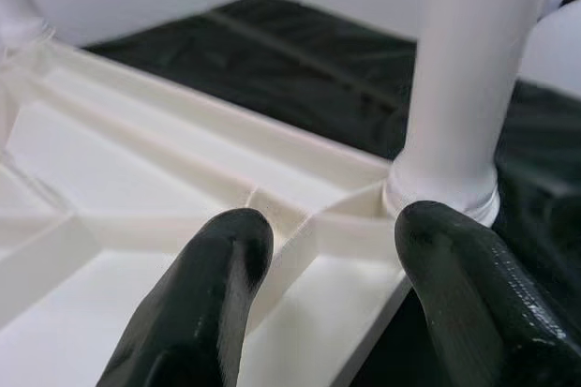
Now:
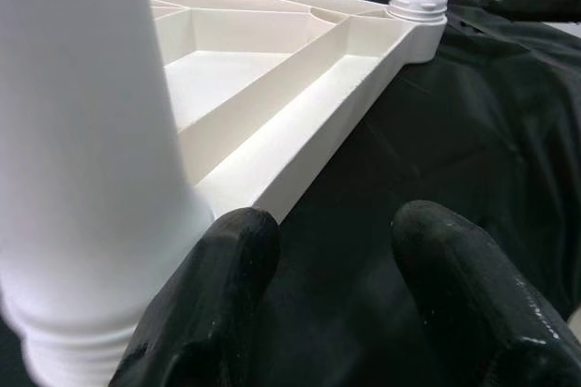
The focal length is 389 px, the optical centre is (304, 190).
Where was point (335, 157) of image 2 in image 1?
out of view
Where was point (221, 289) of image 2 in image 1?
on the gripper
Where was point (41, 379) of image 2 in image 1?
out of view
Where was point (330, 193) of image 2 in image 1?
out of view
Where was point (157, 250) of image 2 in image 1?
out of view
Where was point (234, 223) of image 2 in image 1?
on the gripper
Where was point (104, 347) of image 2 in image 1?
out of view
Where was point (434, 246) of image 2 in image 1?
on the gripper
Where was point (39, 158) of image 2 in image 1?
out of view
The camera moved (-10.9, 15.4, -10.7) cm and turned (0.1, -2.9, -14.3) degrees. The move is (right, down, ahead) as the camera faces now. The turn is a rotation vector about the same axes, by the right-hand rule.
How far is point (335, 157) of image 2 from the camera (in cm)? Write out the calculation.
In image 1: out of view, so can't triangulate
Depth by eye ≈ 20.8 cm
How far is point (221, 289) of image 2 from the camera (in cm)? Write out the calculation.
In image 1: it moves with the camera, so can't triangulate
Depth by eye ≈ 6.4 cm
